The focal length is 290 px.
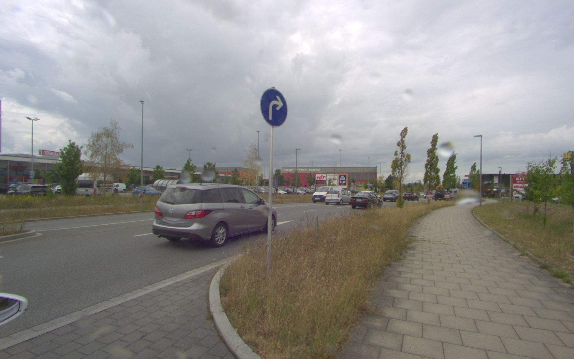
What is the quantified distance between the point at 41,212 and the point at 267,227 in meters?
11.6

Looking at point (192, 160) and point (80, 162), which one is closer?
point (80, 162)

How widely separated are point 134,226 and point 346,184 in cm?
5163

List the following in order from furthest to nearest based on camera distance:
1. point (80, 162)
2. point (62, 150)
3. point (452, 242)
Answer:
point (62, 150) → point (80, 162) → point (452, 242)

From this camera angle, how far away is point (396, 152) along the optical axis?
20.1 meters

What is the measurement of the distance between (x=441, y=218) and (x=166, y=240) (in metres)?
14.1

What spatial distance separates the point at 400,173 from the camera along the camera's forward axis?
65.2 ft

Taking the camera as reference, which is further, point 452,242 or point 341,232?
point 341,232

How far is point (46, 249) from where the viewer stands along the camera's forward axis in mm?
6654

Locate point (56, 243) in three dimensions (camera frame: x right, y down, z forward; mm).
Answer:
(-5765, 1407, 7314)

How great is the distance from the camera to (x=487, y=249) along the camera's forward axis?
23.8 feet

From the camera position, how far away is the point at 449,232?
10181 mm

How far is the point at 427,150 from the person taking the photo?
30.3m

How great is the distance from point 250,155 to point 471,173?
142 feet

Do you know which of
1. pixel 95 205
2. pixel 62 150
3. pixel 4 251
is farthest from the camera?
pixel 62 150

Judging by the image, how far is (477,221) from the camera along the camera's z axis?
46.4ft

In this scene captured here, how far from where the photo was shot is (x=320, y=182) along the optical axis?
208 ft

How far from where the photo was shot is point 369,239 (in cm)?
804

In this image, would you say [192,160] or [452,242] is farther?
[192,160]

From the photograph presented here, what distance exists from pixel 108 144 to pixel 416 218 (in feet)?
72.6

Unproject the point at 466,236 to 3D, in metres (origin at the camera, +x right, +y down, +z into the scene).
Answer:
(5.66, 1.58, 9.29)

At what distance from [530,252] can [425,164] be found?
2579 cm

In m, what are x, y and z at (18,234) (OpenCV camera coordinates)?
(-7.25, 1.27, 7.91)
